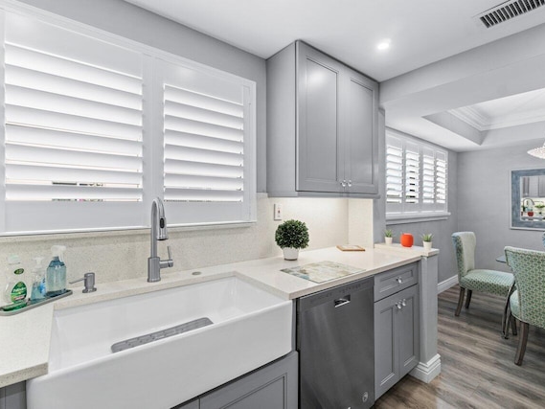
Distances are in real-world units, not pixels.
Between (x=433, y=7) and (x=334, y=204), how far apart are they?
5.17ft

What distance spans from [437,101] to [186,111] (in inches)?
81.4

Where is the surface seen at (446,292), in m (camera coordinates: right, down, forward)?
(2.64, 1.33, 4.02)

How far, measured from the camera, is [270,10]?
1532mm

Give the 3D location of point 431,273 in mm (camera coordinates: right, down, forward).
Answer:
(1288, 557, 2153)

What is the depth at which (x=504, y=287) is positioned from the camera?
285 centimetres

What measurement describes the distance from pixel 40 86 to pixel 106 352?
4.01 ft

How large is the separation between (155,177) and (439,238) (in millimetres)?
4149

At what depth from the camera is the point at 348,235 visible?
8.78ft

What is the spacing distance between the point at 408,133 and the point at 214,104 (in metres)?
2.69

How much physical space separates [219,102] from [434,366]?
255 cm

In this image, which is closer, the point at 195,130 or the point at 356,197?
the point at 195,130

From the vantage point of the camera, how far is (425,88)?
82.0 inches

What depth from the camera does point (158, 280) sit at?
4.80 feet

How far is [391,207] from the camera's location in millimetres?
3234

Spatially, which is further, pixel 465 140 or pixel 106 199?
pixel 465 140

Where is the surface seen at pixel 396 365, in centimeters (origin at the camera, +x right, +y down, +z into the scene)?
(88, 114, 190)

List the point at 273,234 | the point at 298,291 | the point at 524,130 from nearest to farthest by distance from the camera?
the point at 298,291 → the point at 273,234 → the point at 524,130

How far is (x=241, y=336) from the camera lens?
1.11 metres

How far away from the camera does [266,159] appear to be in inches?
80.2

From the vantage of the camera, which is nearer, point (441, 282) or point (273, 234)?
point (273, 234)

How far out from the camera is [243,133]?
6.20 ft

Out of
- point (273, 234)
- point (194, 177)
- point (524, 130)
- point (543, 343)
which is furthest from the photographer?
point (524, 130)
